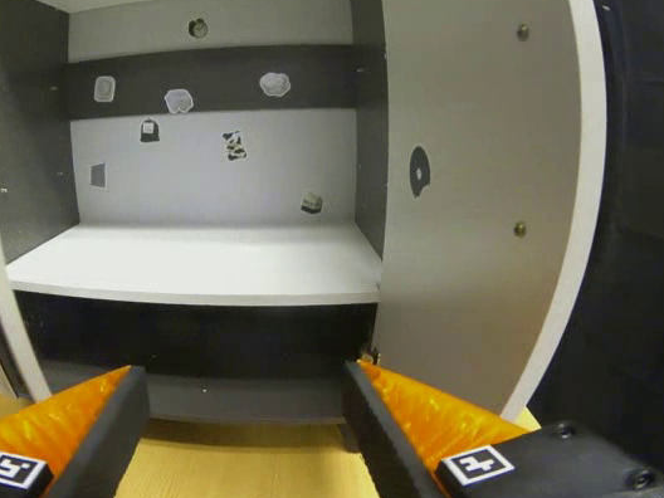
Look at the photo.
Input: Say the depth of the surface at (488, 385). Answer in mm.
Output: About 202 mm from the camera.
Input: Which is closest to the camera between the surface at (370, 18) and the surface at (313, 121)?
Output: Looks like the surface at (370, 18).
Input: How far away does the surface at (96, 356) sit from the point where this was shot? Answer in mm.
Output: The camera is 580 mm from the surface at (96, 356).
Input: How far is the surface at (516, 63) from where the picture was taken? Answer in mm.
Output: Looks like 158 mm.
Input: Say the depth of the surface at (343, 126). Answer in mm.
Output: About 671 mm from the camera.
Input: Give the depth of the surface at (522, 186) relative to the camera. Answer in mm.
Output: It's 174 mm away.
